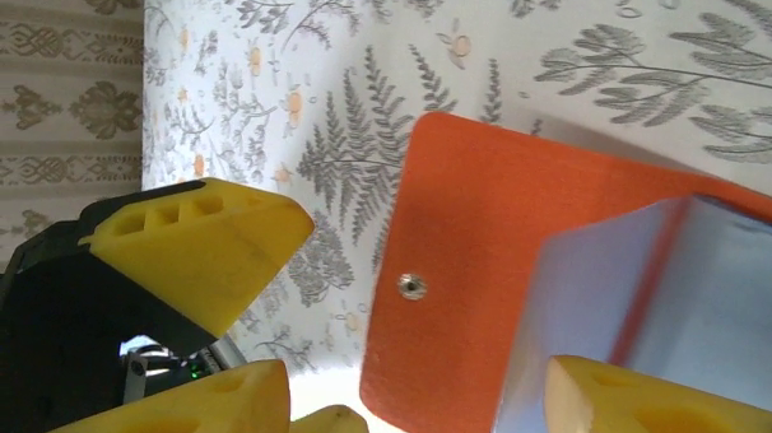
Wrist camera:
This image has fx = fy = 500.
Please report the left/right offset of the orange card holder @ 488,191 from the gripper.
Right: 1.9 cm.

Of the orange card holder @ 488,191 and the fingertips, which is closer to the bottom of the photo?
The fingertips.

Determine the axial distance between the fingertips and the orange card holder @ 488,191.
Roughly 4.9 cm.

